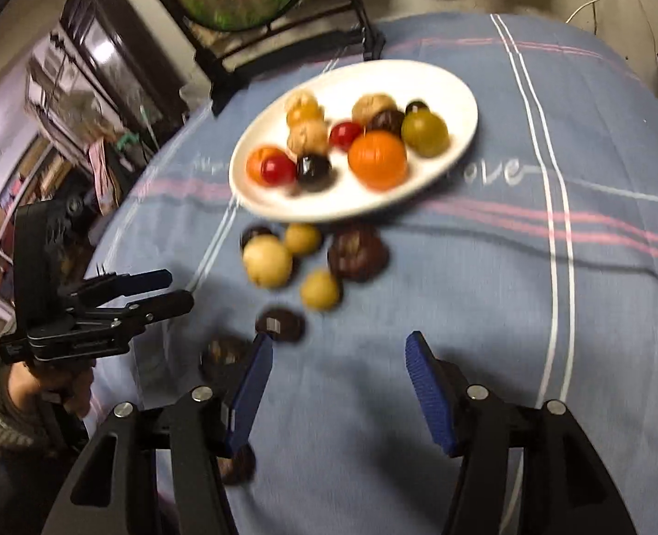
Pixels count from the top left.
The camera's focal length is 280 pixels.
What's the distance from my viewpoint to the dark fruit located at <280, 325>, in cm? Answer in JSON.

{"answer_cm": 18.5}

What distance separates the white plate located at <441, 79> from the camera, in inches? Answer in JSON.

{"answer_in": 9.2}

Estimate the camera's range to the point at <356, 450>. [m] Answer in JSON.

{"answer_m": 0.139}

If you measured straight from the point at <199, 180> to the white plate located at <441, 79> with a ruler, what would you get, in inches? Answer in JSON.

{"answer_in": 13.2}

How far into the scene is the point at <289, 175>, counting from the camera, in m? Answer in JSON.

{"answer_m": 0.248}

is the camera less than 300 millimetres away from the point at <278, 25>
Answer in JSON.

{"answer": false}

